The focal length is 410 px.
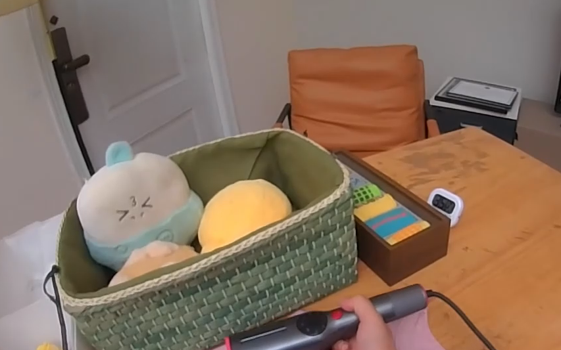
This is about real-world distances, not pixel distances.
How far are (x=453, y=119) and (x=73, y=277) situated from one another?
1.517 meters

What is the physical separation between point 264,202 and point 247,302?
0.179 meters

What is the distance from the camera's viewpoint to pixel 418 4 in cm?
163.8

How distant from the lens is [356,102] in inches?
63.47

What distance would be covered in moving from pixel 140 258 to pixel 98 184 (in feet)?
0.426

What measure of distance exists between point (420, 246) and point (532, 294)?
191 millimetres

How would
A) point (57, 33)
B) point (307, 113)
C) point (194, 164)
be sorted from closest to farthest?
1. point (194, 164)
2. point (57, 33)
3. point (307, 113)

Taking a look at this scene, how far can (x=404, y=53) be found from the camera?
1.605 metres

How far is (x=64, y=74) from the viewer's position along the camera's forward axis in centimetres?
137.7

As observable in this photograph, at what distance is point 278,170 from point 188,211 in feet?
0.626

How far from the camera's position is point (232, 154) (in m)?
0.707

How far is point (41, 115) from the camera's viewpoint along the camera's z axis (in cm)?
133.3

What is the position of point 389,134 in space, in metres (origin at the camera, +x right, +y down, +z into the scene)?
(0.445, -0.173, 1.627)

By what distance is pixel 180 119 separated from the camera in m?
1.900

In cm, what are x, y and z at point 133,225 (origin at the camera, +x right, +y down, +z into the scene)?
(-22.2, 6.9, 57.4)

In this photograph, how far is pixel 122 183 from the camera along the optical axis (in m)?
0.560

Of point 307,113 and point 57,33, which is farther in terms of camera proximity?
point 307,113

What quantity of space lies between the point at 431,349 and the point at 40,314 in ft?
1.829

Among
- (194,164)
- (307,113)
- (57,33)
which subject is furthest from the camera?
(307,113)

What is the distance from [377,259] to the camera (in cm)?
55.2

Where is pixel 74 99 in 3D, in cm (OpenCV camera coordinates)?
(-82.8, -31.9, 144.8)

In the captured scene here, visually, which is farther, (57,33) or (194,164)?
(57,33)
